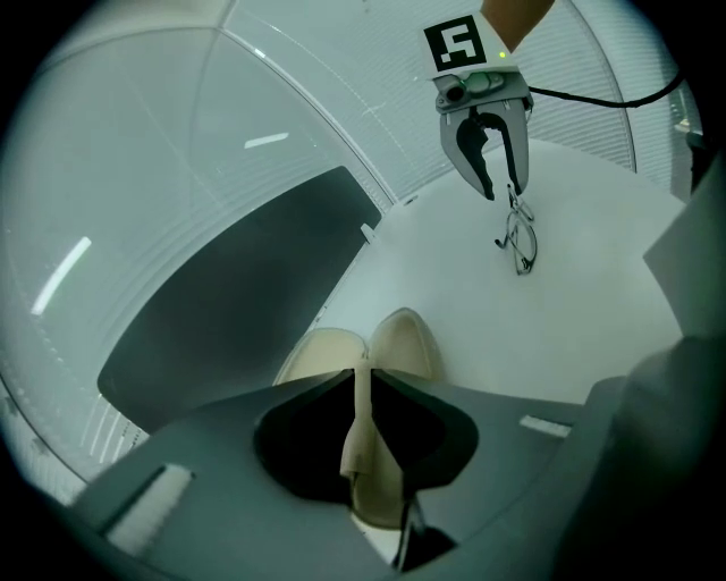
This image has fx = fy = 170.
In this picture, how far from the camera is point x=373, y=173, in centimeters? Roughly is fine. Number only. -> 71
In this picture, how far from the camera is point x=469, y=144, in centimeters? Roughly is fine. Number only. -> 14
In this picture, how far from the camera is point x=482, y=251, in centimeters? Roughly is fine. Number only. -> 18
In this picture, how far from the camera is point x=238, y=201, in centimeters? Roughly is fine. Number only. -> 31
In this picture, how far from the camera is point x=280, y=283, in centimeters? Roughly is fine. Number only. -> 31
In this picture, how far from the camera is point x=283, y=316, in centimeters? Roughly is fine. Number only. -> 30
